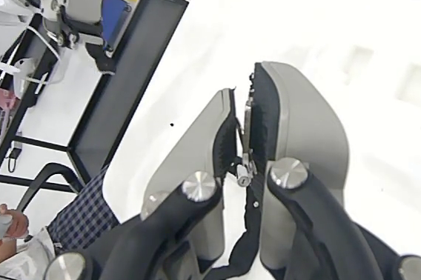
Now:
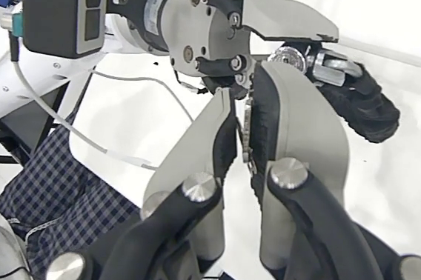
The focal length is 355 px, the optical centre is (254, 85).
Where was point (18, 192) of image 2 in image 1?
[65, 221]
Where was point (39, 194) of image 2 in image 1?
[80, 225]
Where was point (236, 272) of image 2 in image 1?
out of view
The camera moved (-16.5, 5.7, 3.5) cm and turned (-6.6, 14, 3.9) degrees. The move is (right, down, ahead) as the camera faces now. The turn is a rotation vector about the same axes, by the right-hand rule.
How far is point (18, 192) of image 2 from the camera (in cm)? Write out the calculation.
Match in image 1: (65, 221)
Lens distortion: too large to triangulate
Estimated depth ≈ 79.7 cm
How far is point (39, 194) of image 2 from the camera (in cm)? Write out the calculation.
Match in image 1: (80, 225)
Lens distortion: small
Corrected for the turn = (80, 225) rotated by (6.6, -14, -3.9) degrees = (-23, 214)
Parallax in x = -23 − 39 = -62 px
Pixels from centre = -23 − 254 = -277 px
Depth = (focal length × move right − pixels from centre × move ahead) / parallax = (355 × (-16.5) − (-277) × 3.5) / (-62) = (-5857.5 − (-969.5)) / (-62) = -4888 / (-62) = 78.8 cm
